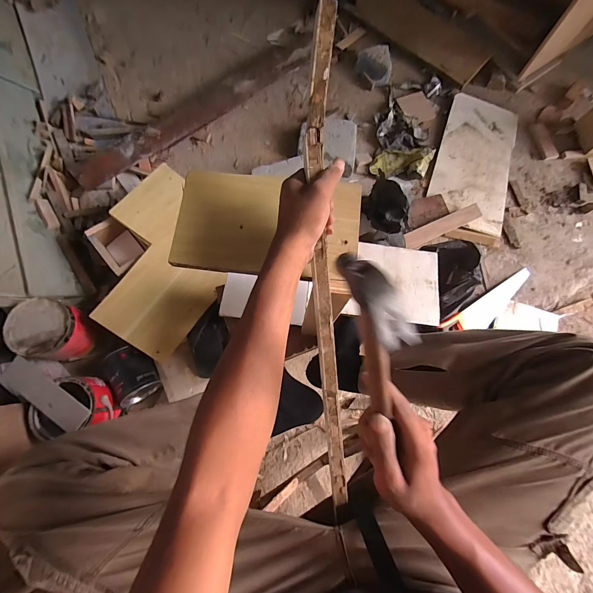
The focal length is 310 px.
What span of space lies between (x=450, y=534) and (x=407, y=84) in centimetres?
143.9

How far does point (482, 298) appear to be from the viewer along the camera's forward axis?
40.94 inches

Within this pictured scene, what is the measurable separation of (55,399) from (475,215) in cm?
130.7

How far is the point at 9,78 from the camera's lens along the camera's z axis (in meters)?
1.12

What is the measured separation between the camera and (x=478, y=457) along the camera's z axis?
0.40 metres

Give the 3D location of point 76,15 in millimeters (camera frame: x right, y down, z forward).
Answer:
(-930, -1188, 1309)

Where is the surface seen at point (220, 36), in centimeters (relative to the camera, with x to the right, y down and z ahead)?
(-32.0, -109.6, 130.7)

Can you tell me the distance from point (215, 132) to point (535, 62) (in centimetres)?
124.2

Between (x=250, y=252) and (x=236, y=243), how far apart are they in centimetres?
2.3

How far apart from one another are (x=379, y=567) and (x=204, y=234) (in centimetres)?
45.5

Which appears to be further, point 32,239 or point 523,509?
point 32,239

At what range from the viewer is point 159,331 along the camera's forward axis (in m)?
0.88

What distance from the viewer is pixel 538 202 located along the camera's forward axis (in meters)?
1.11

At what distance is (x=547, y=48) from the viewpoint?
3.697 feet

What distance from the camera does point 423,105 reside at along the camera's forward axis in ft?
3.90

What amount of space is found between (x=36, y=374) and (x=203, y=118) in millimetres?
966

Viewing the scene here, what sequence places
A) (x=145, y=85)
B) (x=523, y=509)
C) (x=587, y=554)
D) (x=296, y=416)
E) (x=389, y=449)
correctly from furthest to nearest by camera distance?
(x=145, y=85) > (x=587, y=554) > (x=296, y=416) > (x=523, y=509) > (x=389, y=449)

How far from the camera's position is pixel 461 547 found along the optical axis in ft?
0.96

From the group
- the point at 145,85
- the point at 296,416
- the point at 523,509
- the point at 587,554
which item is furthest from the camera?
the point at 145,85

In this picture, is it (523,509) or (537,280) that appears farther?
(537,280)

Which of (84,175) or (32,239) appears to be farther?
(84,175)

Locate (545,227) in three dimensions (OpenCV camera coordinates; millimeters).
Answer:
(861, -238, 1073)

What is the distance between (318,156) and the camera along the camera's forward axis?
347mm
